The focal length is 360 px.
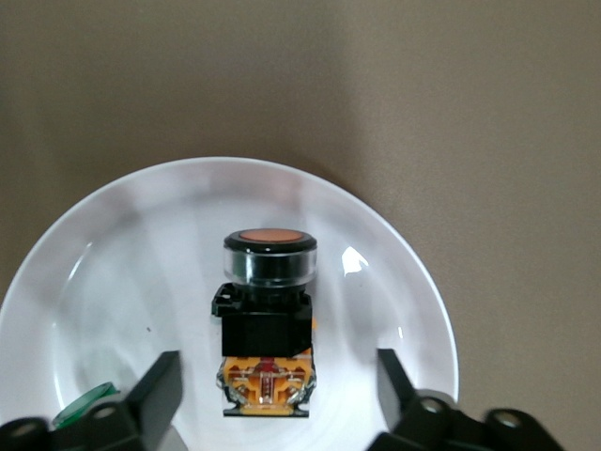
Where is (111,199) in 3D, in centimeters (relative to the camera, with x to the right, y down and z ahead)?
(-7.4, -1.1, 14.0)

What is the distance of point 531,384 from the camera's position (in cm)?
16.5

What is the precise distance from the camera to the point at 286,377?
0.130 m

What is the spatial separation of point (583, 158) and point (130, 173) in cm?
19.1

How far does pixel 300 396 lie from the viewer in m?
0.132

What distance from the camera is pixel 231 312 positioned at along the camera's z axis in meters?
0.125

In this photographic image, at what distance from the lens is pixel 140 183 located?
13.9 cm

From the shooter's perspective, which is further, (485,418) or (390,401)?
(390,401)

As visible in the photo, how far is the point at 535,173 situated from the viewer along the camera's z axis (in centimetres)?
15.3

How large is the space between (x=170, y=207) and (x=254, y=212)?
0.109 feet

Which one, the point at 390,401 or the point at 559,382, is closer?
the point at 390,401

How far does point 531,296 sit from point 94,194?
18.7 centimetres

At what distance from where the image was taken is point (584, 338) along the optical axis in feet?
0.532

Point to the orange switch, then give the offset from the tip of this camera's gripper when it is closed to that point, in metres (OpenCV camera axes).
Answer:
[267, 315], offset (-0.001, -0.030, -0.040)

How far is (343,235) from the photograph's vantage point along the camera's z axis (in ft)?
0.480

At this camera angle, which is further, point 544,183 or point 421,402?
point 544,183

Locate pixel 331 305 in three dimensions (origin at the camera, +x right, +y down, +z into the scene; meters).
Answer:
(0.012, 0.033, 0.152)

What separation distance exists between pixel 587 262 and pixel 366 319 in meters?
0.101
